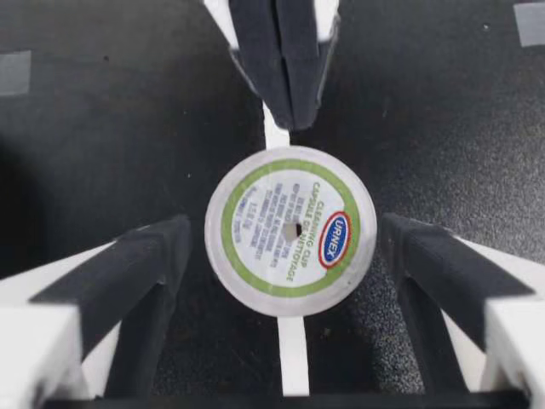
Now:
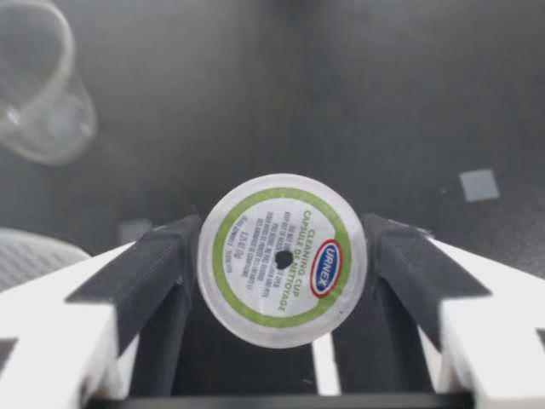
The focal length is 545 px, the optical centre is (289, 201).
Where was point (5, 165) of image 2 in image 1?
out of view
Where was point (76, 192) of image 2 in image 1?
out of view
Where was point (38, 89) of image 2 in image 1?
out of view
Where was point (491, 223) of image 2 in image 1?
out of view
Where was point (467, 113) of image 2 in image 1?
out of view
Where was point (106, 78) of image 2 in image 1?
out of view
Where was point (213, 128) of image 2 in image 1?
out of view
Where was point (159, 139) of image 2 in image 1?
out of view
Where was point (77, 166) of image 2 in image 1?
out of view
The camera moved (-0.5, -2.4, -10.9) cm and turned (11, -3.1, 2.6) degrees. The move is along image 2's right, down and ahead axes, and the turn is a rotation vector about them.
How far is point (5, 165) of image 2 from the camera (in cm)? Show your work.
Match in image 1: out of view, so can't triangulate
Estimated depth ~ 36.8 cm
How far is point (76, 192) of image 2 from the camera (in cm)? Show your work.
Match in image 1: out of view, so can't triangulate
Estimated depth ~ 35.4 cm
